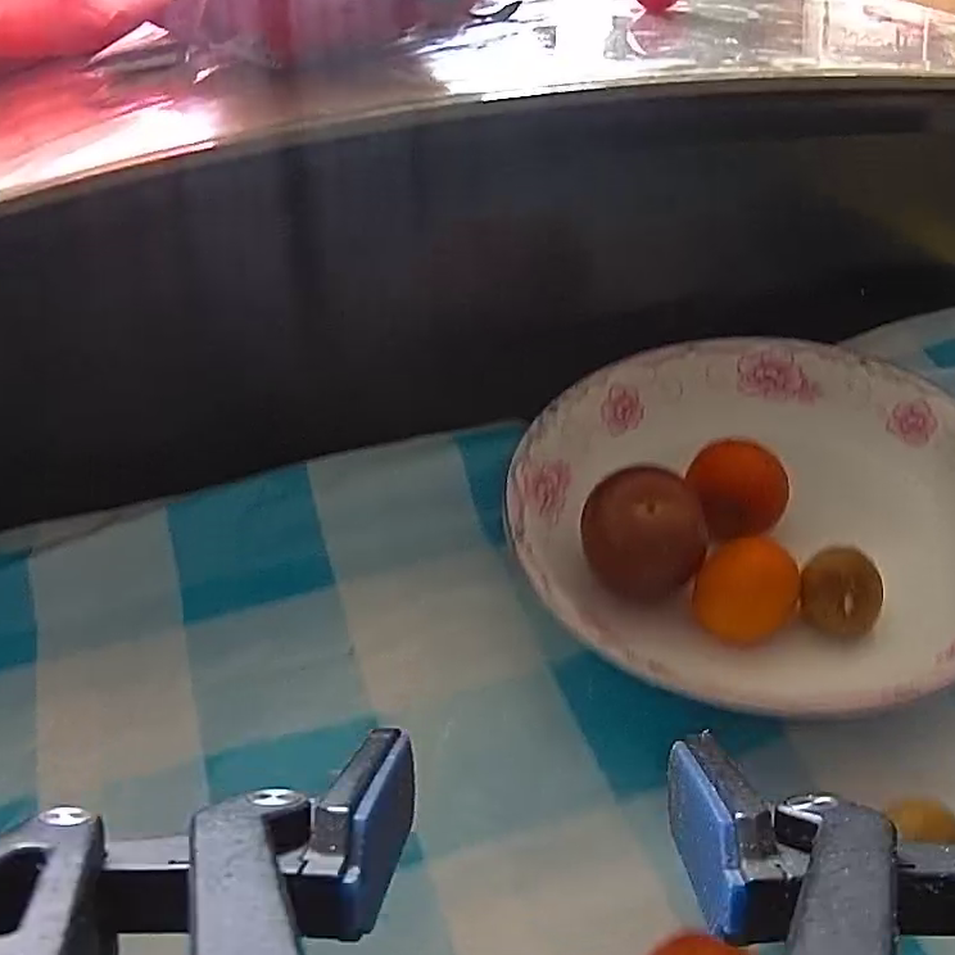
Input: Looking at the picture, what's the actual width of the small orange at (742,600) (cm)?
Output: ~3.4 cm.
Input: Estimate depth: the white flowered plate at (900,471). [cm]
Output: ~34.1 cm.
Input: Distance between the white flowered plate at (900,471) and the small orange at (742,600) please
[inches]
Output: ~4.1 in.
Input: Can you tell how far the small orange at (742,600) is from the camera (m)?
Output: ~0.281 m.
